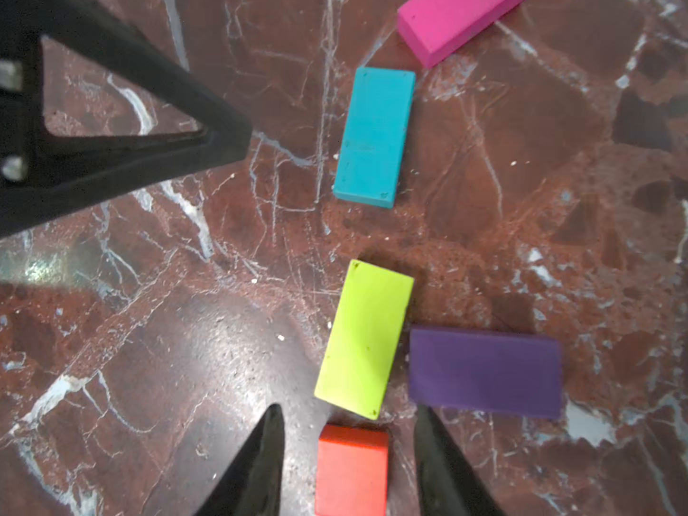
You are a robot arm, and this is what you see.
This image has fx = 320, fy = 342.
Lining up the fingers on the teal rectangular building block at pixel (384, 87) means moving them 2cm to the right and 8cm up.
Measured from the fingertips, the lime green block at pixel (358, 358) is 5cm away.
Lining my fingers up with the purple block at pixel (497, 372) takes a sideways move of 6cm to the right.
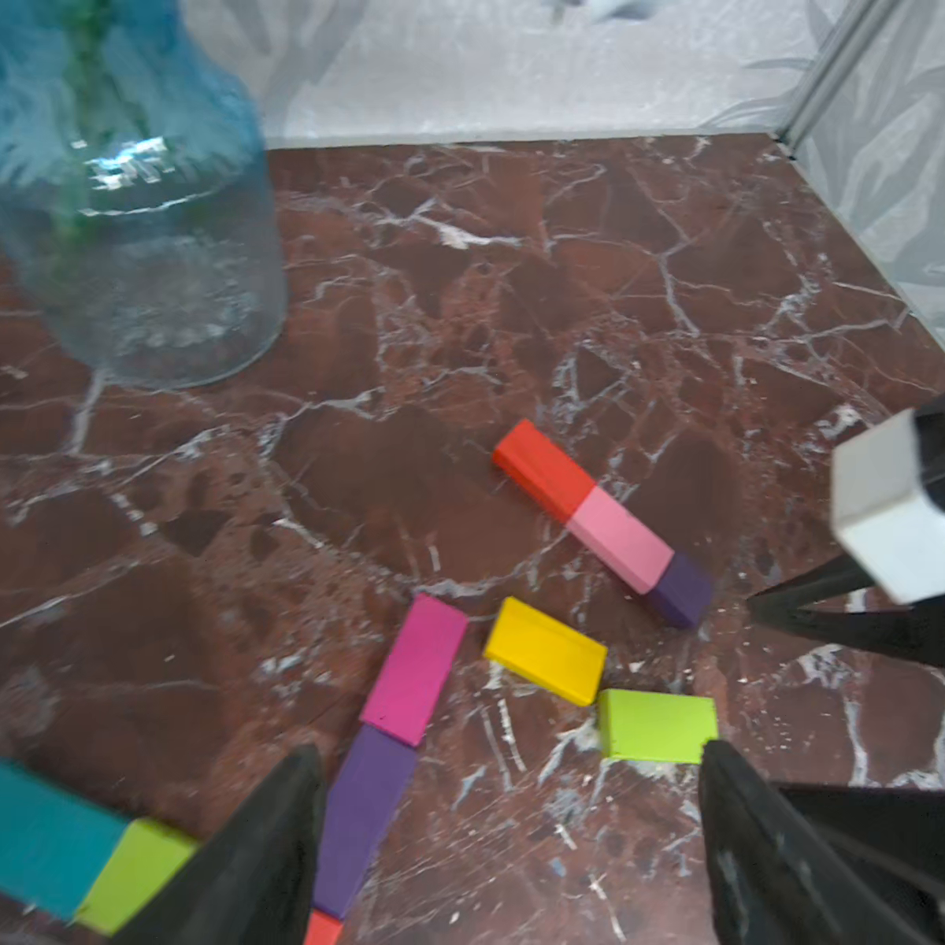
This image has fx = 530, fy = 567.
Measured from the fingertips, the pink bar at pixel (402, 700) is 16cm away.
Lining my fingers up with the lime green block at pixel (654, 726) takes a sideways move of 7cm to the right.
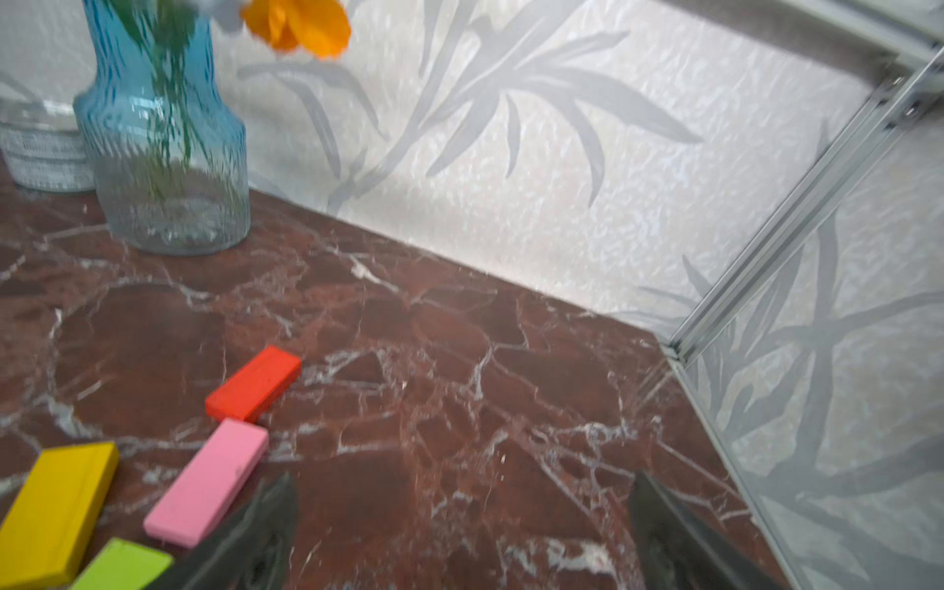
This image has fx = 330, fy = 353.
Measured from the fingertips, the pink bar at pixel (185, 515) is 18cm away.
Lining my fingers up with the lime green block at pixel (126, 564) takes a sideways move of 16cm to the left.
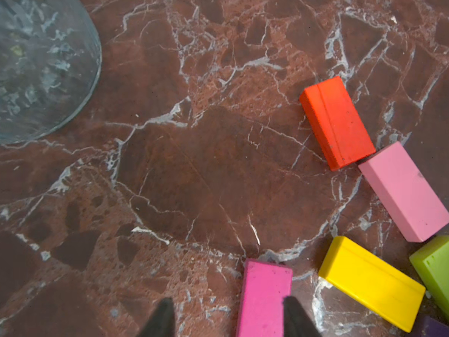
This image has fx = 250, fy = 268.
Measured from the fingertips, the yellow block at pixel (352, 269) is 10cm away.
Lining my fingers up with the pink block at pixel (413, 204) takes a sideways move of 13cm to the right.
